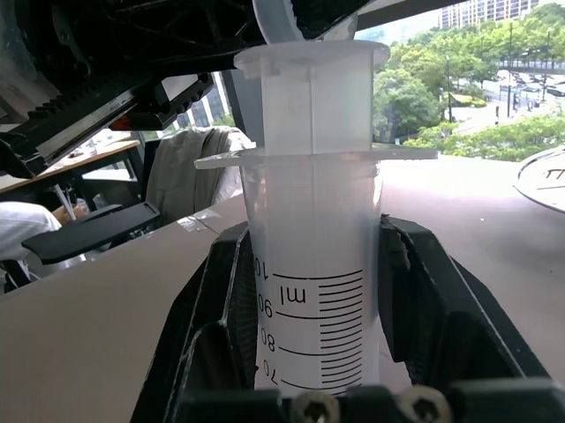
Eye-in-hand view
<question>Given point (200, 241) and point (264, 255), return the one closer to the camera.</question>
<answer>Point (264, 255)</answer>
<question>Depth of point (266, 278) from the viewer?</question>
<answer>8 centimeters</answer>
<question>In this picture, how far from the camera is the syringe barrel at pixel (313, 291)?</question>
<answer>8 centimeters</answer>
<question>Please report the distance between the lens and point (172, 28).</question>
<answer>8 centimeters</answer>
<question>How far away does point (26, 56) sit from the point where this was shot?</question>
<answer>10 centimeters</answer>
